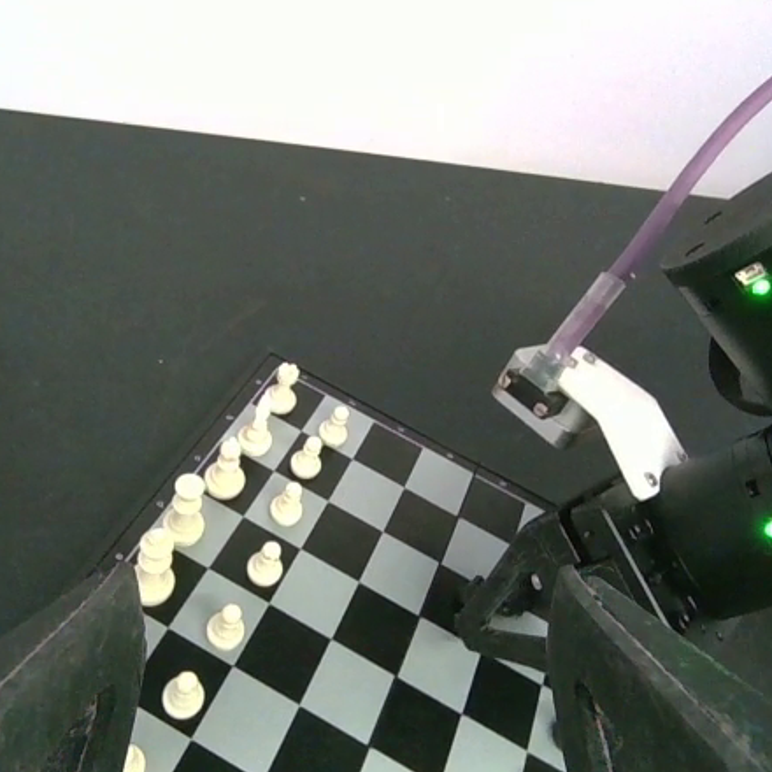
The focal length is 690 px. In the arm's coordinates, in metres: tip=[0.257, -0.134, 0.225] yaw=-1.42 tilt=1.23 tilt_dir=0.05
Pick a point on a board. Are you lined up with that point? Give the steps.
Board: pixel (351, 686)
Spot straight below the gripper: below the image
Offset right in the image ≈ 0.057 m
Offset up in the image ≈ 0.065 m
Image right, in the arm's axes = (cos(yaw), sin(yaw)) = (cos(-1.42), sin(-1.42)) = (0.150, -0.989)
Image up, in the arm's axes = (-sin(yaw), cos(yaw)) = (0.989, 0.150)
Move = offset right * image right + offset up * image up = 0.057 * (0.150, -0.989) + 0.065 * (0.989, 0.150) = (0.073, -0.047) m
Target = tip + move = (0.257, -0.134) + (0.073, -0.047) = (0.330, -0.181) m
Distance to move = sqrt(0.073^2 + (-0.047)^2) = 0.087 m
Lined up (within 0.02 m)? 0.087 >= 0.02, so no
